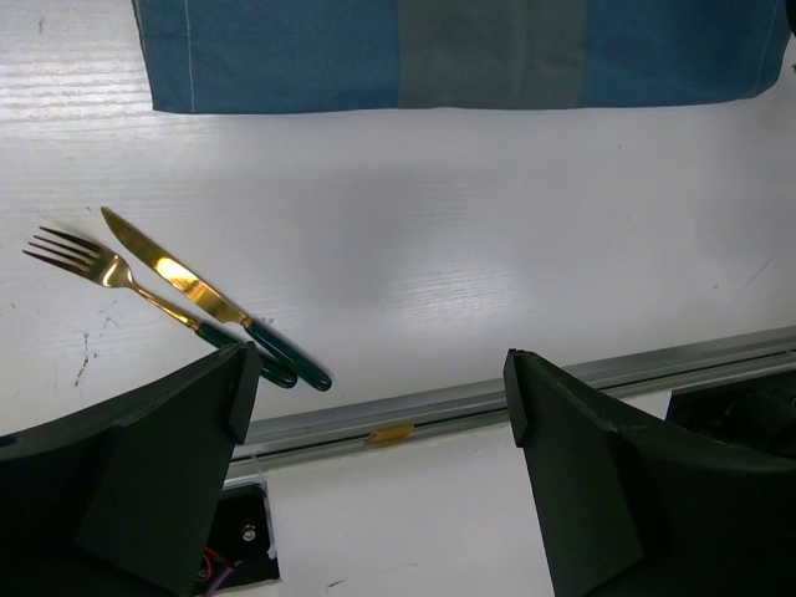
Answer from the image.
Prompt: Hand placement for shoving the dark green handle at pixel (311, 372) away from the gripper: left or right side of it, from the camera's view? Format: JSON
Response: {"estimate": "right"}

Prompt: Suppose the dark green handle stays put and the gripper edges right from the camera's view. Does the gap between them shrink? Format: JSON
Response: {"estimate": "no"}

